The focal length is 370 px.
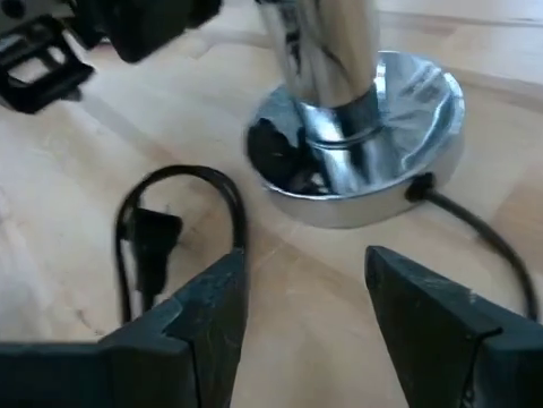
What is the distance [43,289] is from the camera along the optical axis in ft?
0.636

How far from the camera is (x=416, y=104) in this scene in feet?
0.494

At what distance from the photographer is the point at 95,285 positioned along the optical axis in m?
0.183

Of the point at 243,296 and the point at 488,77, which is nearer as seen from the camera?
the point at 243,296

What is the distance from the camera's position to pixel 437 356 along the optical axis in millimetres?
72

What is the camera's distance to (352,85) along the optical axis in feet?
0.429

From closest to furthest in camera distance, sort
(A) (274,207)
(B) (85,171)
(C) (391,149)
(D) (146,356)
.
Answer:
(D) (146,356) → (C) (391,149) → (A) (274,207) → (B) (85,171)

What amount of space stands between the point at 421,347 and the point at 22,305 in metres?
0.199

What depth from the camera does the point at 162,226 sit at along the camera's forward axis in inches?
6.50

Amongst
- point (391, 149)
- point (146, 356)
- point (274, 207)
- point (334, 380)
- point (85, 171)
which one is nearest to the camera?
point (146, 356)

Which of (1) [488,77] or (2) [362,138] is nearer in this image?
(2) [362,138]

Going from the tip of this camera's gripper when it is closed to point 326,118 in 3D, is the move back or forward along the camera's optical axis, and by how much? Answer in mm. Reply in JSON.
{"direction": "forward", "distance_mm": 32}

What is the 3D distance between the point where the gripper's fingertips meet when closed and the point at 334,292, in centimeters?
3.3

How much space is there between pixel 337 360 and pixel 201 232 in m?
0.089

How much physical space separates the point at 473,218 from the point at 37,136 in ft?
1.095

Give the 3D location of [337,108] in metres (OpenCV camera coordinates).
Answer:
(0.024, -0.035, 0.137)

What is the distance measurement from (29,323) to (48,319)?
1.1cm

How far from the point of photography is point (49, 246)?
0.706 feet

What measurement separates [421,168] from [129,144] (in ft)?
0.643

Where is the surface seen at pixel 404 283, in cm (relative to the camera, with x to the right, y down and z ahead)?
(3.0, 1.8, 8.4)

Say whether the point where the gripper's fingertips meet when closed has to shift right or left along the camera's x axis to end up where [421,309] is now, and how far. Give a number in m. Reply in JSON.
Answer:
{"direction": "right", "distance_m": 0.019}

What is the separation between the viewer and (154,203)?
0.206 metres

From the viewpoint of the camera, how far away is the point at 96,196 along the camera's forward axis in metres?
0.229

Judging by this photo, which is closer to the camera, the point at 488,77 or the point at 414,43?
the point at 488,77

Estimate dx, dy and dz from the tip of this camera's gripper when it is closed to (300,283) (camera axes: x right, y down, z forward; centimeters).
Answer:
(-0.1, 1.3, 3.5)

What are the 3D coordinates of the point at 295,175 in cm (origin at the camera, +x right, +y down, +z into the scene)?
(1.0, -1.2, 15.4)

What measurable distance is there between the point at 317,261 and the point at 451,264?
49mm
